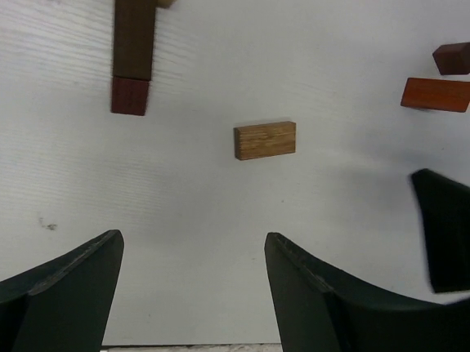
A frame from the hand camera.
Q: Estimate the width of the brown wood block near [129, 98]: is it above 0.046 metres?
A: nope
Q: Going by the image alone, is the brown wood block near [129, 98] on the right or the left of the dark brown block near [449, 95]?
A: left
